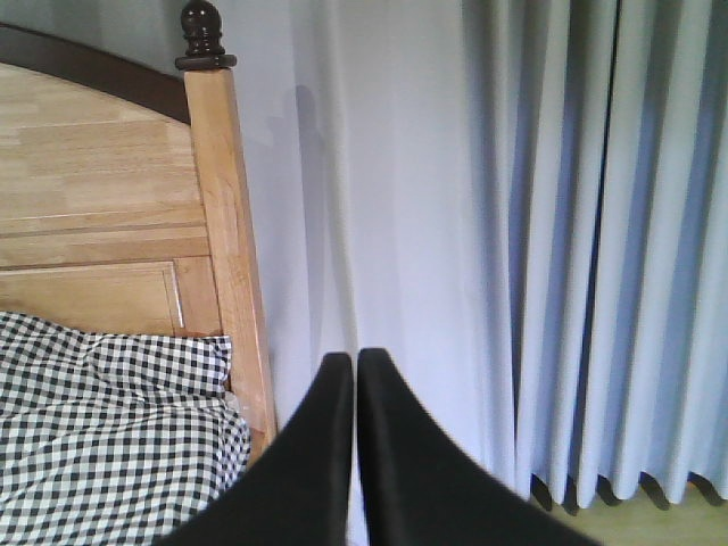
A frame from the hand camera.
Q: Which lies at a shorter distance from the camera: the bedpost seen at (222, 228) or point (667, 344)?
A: The bedpost seen at (222, 228).
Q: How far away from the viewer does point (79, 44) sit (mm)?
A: 848 mm.
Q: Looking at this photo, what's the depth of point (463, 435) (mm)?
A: 1084 mm.
